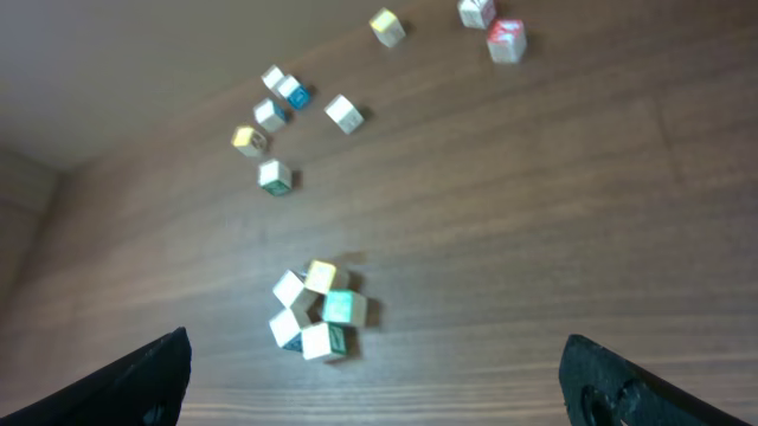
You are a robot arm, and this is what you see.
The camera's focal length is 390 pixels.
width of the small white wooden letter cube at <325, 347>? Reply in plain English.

4.1 cm, roughly.

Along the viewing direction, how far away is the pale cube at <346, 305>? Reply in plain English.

Estimated at 36.6 cm.

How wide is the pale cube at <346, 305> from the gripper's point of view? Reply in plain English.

Roughly 4.0 cm.

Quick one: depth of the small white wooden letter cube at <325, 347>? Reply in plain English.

Somewhere near 35.8 cm.

